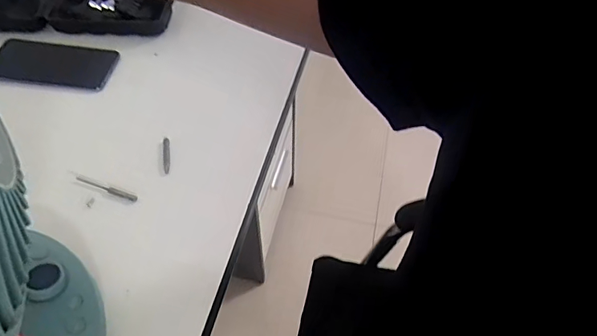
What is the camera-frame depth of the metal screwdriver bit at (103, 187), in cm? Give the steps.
Opposite edges: (75, 177), (137, 199)
Real span across the line of sight ≈ 7.1 cm
Span in pixels = √((137 - 75)² + (199 - 177)²) = 66 px
Focal length ≈ 450 px
Distance = focal length × real span / span in pixels = 450 × 7.1 / 66 = 48.4 cm
